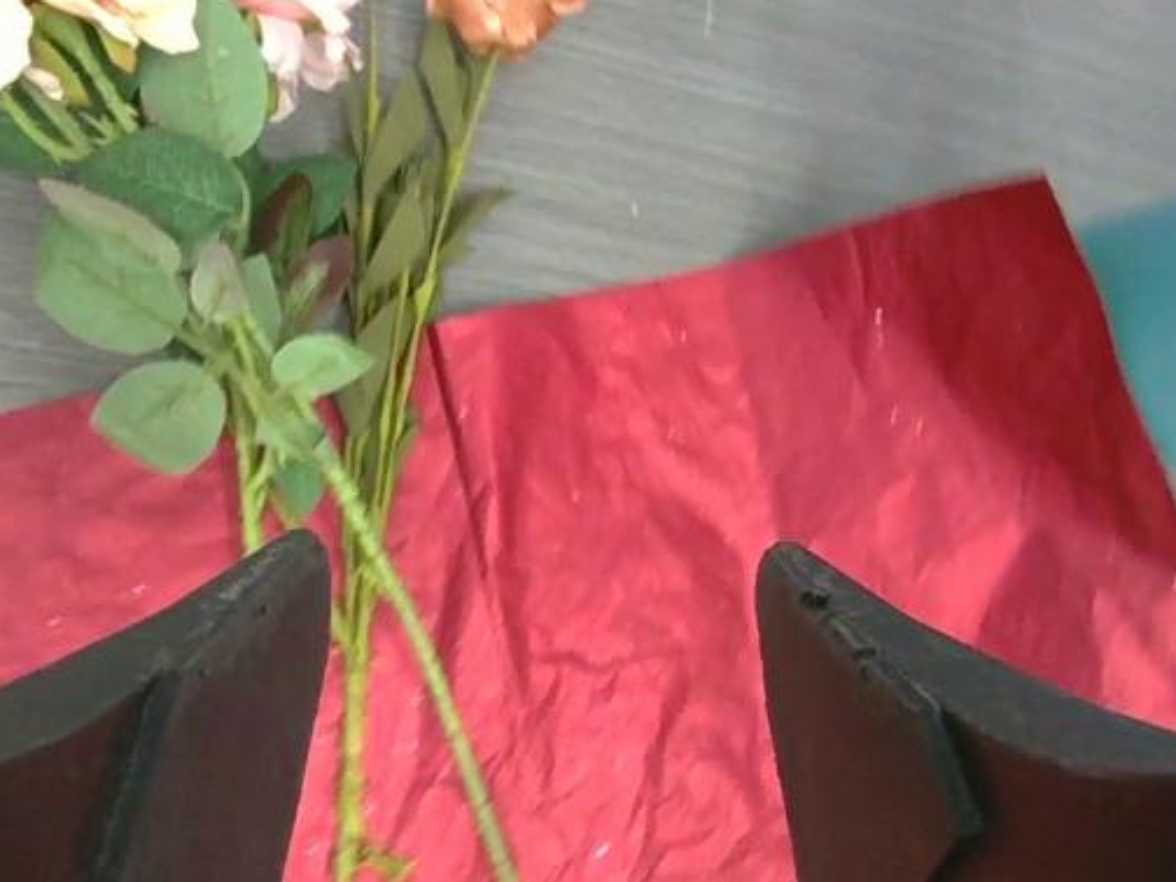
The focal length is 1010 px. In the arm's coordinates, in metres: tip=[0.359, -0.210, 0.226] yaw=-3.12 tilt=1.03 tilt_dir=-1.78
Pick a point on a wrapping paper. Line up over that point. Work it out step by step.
Wrapping paper: pixel (848, 395)
Spot straight below the gripper: (329, 560)
Gap right in the image ≈ 0.182 m
Gap up in the image ≈ 0.061 m
Image right, in the arm's axes = (cos(yaw), sin(yaw)) = (cos(-3.12), sin(-3.12)) = (-1.000, -0.022)
Image up, in the arm's axes = (-sin(yaw), cos(yaw)) = (0.022, -1.000)
Move = gap right × image right + gap up × image up = 0.182 × (-1.000, -0.022) + 0.061 × (0.022, -1.000) = (-0.181, -0.065) m
Target = tip + move = (0.359, -0.210) + (-0.181, -0.065) = (0.178, -0.275) m
Length of the move = √((-0.181)² + (-0.065)²) = 0.192 m
Already lined up (within 0.02 m)? 0.192 ≥ 0.02, so no
